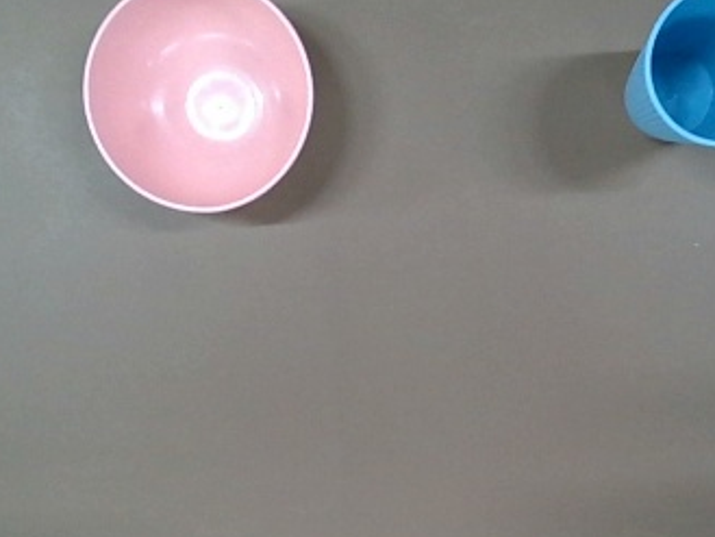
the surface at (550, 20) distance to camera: 21.2 in.
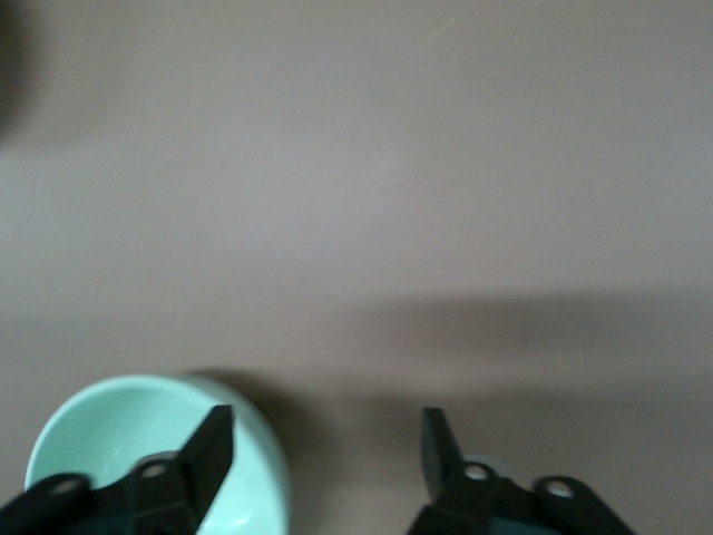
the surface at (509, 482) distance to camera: 4.5 in.
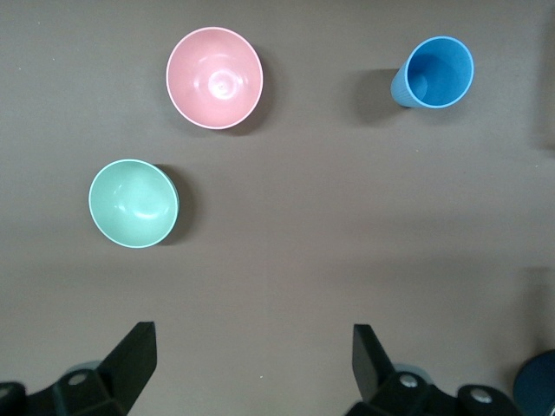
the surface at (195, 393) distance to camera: 24.3 in.
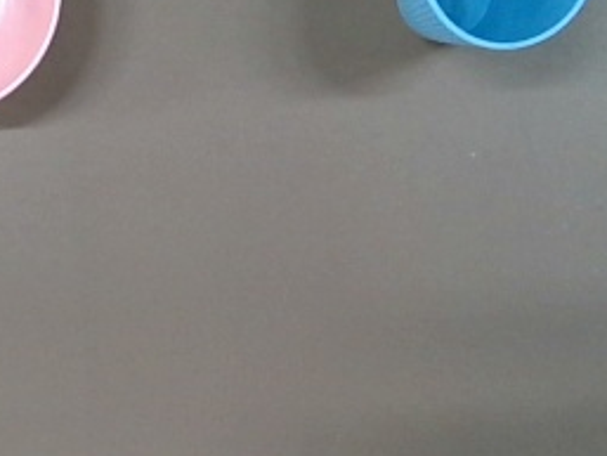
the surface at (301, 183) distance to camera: 22.1 in.
